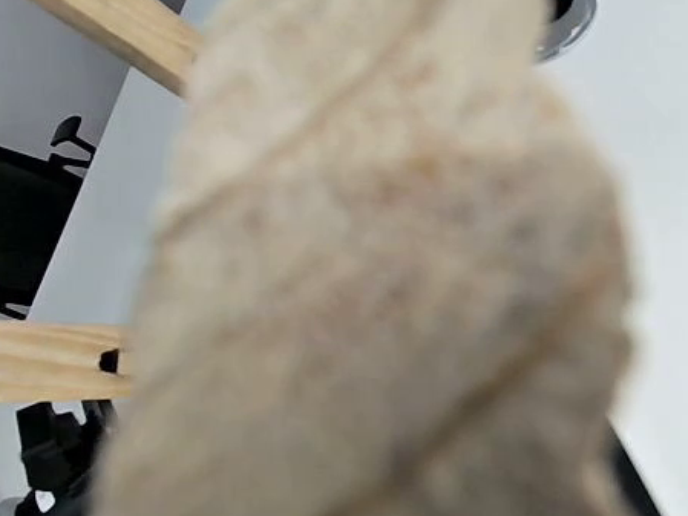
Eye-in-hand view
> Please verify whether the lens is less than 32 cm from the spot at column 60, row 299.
No
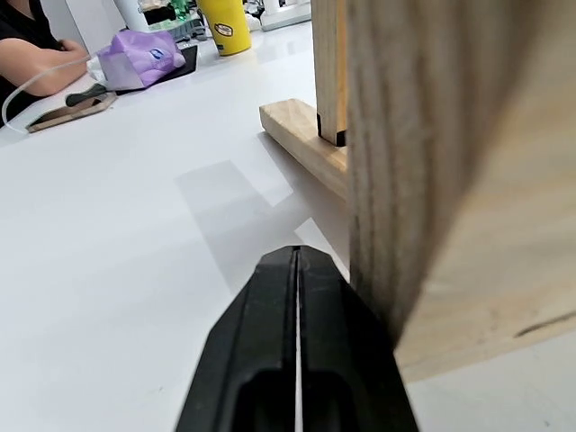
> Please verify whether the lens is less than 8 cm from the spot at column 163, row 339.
No
